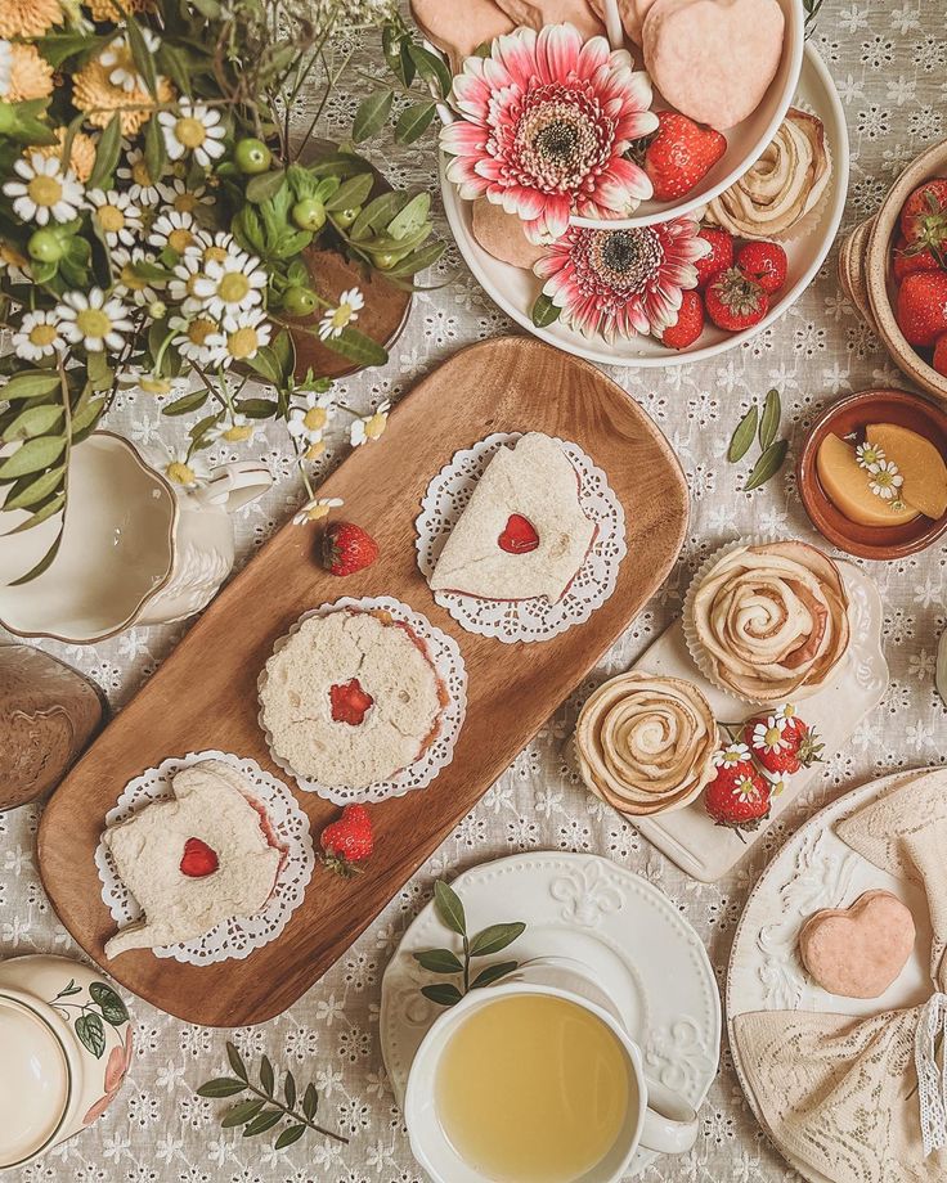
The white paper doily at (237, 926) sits 728 mm from the camera.
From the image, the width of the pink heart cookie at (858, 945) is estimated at 55 mm.
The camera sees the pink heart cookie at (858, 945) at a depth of 725 mm.
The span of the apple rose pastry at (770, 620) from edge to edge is 77 mm.
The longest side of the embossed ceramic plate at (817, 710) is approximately 159 mm.
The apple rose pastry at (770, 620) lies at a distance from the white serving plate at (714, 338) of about 132 mm.
